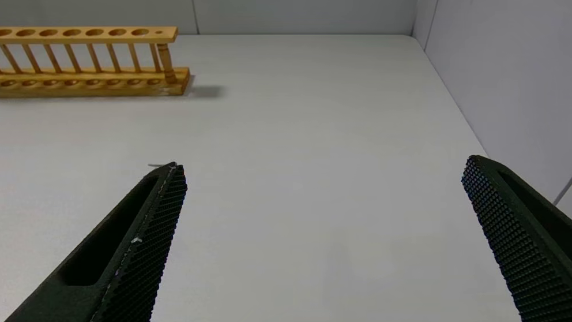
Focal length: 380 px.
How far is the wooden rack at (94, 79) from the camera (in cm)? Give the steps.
Physical size ≈ 9.2 cm
Edge pixels: (56, 28), (56, 96)
Size in the image = 96 - 28 = 68 px
Distance = focal length · physical size / size in the image = 380 · 9.2 / 68 = 51.4 cm
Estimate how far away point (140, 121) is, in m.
0.495
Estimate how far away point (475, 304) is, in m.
0.310
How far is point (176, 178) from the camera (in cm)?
11.2
